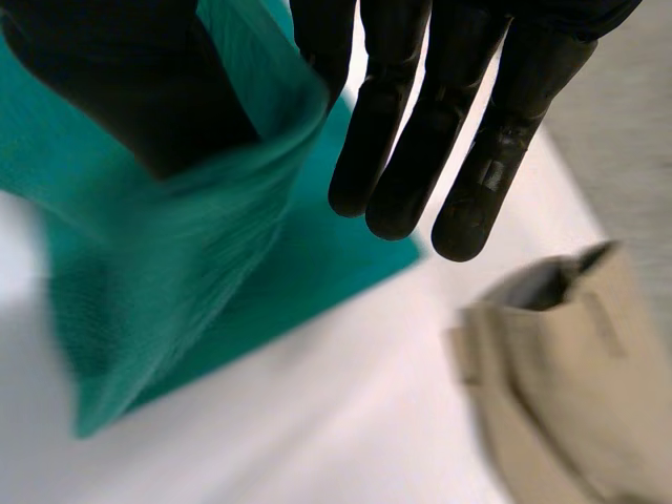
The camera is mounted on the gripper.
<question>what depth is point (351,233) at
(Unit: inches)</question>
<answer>Depth: 11.8 in.</answer>
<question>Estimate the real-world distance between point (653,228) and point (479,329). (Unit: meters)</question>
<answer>Best guess: 0.419 m.</answer>
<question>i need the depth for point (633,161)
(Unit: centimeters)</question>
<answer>Approximately 54.1 cm.</answer>
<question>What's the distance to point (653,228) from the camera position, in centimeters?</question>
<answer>Point (653,228) sits about 54.9 cm away.</answer>
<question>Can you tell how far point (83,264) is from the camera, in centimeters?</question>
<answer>It's about 19.0 cm away.</answer>
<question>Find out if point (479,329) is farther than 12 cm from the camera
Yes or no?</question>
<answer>yes</answer>
